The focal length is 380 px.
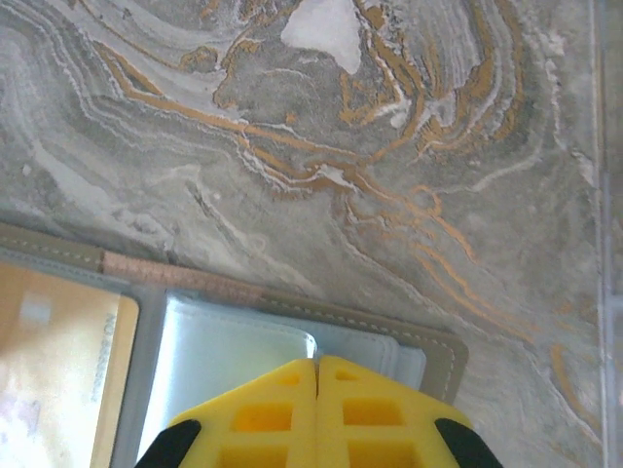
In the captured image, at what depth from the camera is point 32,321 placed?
0.102 metres

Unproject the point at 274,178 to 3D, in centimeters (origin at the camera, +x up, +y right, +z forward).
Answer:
(1.5, -1.0, 10.2)

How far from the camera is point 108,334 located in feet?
0.331

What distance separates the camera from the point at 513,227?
101 mm

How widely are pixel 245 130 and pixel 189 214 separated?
28 mm

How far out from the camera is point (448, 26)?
95 mm

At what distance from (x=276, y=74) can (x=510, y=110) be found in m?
0.061

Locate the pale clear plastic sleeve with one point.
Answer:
(235, 336)

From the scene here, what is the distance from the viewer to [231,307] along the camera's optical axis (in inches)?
4.07

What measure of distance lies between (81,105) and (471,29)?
104 millimetres

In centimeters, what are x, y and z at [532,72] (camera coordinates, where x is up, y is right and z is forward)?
(4.1, 5.6, 9.6)

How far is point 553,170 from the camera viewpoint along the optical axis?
0.099m

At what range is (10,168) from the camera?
0.341 ft

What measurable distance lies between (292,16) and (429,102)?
0.042 metres

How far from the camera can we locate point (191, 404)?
0.099 meters
